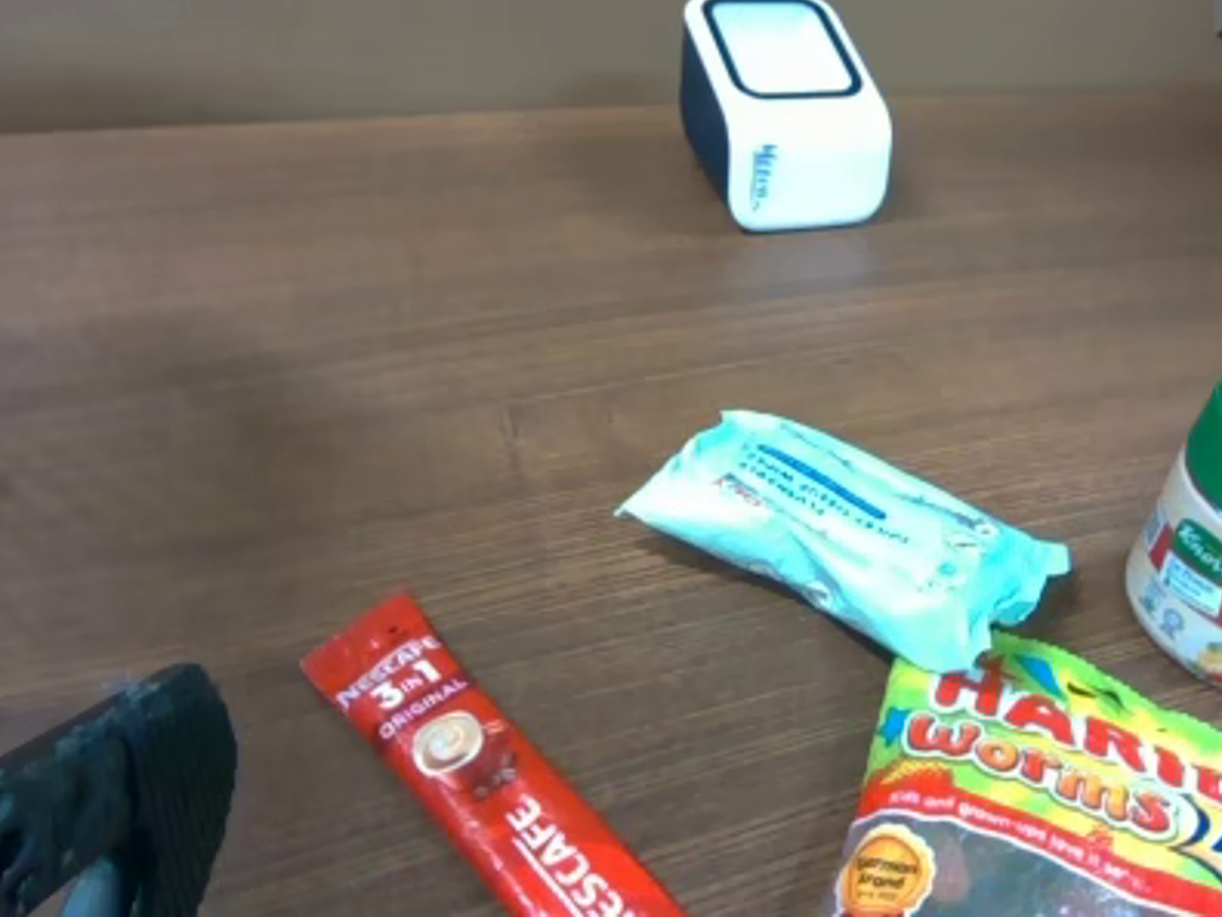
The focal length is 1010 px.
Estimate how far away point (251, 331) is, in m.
0.407
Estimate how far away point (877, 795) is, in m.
0.250
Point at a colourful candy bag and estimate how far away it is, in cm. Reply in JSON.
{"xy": [1047, 795], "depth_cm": 24.4}
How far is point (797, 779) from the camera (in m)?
0.272
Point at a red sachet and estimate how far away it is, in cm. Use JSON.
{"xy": [535, 838], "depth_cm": 24.1}
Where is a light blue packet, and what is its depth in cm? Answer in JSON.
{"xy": [776, 498], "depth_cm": 32.3}
